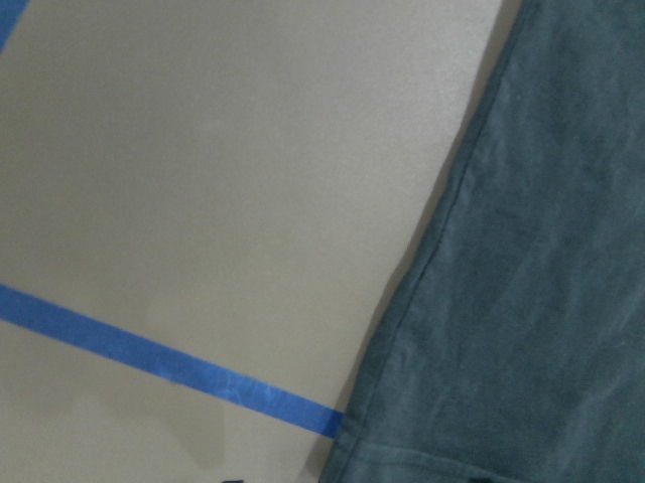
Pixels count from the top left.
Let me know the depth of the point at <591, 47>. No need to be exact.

8 inches

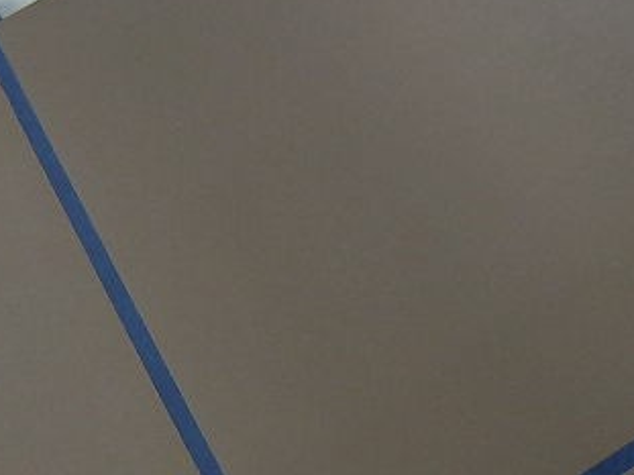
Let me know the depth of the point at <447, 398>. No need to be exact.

18 inches

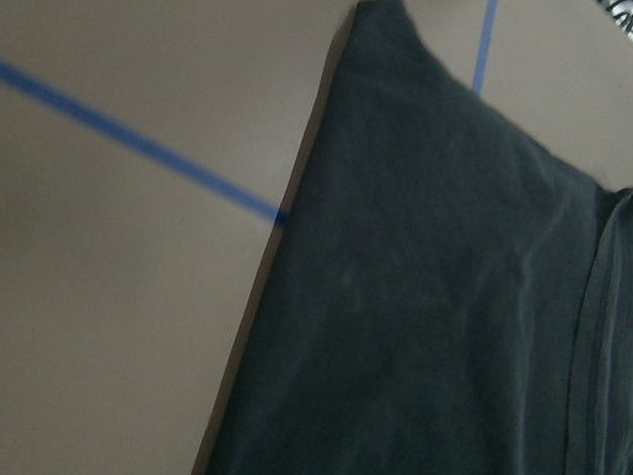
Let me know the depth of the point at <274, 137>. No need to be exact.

13 inches

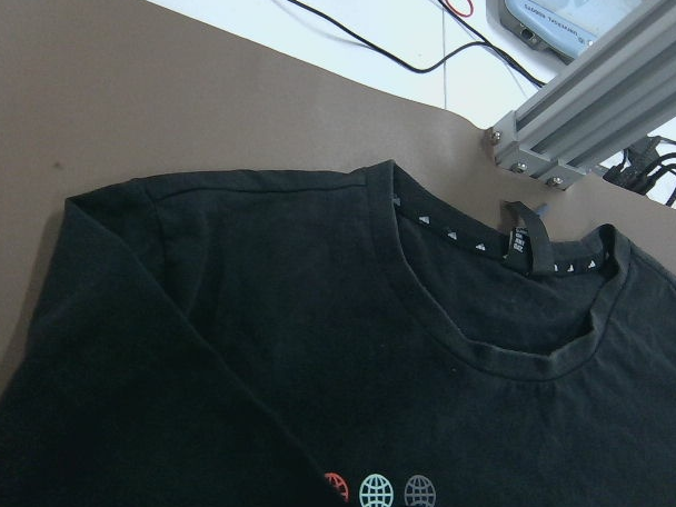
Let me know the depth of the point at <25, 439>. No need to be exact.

7 inches

